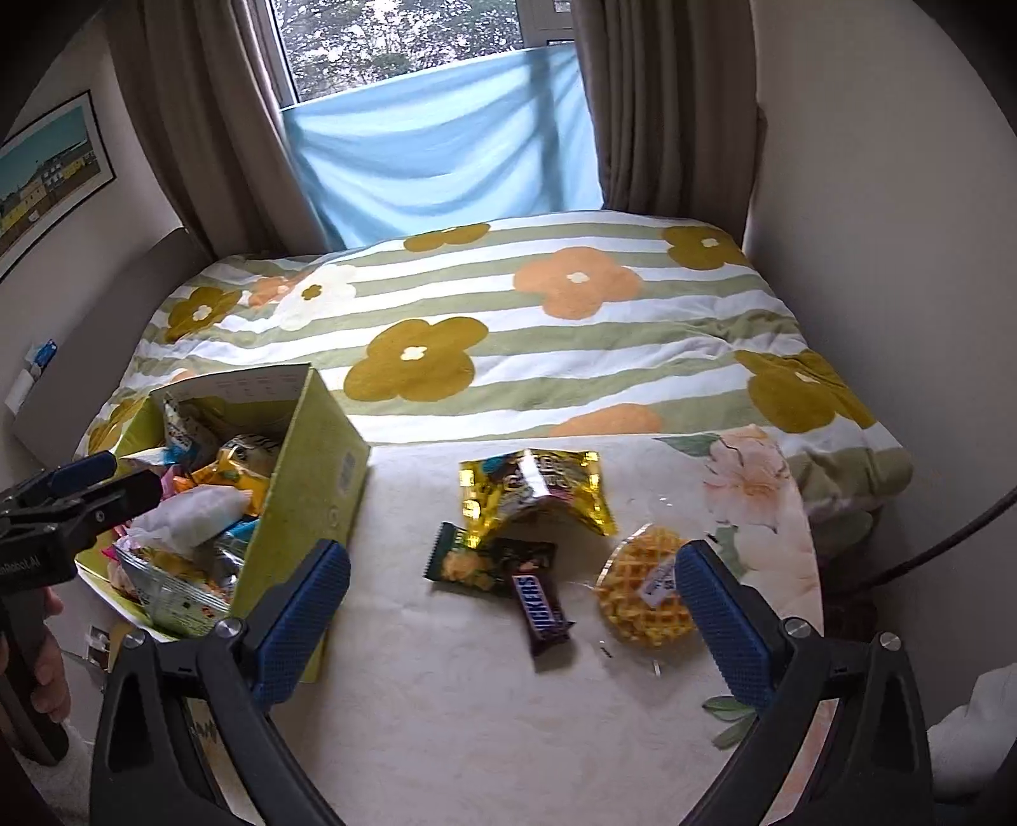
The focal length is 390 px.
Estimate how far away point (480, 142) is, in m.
1.085
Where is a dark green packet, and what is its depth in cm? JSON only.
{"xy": [478, 569], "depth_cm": 29.3}
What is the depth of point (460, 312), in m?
0.823
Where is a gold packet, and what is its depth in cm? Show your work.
Position in the image: (510, 486)
Edge pixels: (463, 502), (602, 488)
Span in pixels = sqrt((602 - 463)^2 + (502 - 488)^2) = 140 px
Actual span ≈ 11.5 cm
Depth = focal length * actual span / span in pixels = 390 * 11.5 / 140 = 32.0 cm
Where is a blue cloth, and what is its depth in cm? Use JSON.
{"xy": [482, 138], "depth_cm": 107.3}
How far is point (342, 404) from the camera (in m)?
0.704
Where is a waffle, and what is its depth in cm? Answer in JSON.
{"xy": [651, 546], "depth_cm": 27.0}
